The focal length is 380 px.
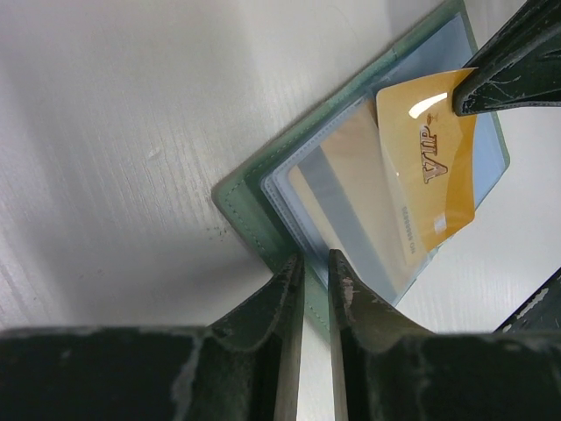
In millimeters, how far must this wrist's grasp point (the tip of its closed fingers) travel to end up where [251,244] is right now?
26

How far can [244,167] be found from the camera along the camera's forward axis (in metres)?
0.137

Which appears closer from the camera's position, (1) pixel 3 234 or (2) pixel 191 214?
(1) pixel 3 234

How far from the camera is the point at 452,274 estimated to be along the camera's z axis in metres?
0.212

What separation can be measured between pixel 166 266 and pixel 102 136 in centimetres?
4.4

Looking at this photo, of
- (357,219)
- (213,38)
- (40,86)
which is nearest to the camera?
(40,86)

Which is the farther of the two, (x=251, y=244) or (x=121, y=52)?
(x=251, y=244)

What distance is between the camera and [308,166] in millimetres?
144

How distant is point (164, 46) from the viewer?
12.0 centimetres

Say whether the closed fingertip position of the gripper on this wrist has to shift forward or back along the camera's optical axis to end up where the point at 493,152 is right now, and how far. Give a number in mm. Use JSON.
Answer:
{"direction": "forward", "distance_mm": 59}

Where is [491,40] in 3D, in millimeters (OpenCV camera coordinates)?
(85, -68, 143)

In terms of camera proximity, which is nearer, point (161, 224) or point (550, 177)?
point (161, 224)

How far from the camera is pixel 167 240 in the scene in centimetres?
12.8

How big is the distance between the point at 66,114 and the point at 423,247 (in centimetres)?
15.5

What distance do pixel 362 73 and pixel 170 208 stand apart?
0.312 ft

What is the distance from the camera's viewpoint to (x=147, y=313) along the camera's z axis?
12.8 cm

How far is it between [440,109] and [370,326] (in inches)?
4.78

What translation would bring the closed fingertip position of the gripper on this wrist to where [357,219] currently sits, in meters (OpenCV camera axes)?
(0.019, -0.015, 0.010)

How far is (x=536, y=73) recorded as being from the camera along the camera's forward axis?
14.1cm

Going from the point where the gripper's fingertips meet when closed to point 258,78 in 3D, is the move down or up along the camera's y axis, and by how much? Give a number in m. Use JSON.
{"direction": "up", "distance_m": 0.066}

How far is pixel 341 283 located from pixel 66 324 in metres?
0.081

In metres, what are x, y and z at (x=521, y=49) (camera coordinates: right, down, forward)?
(0.090, -0.060, 0.132)

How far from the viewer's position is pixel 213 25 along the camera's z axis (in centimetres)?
12.6

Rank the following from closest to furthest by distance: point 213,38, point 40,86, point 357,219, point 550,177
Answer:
point 40,86 → point 213,38 → point 357,219 → point 550,177

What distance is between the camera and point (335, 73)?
0.499ft

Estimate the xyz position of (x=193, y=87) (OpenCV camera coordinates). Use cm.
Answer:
(-2.8, -4.0, 12.6)
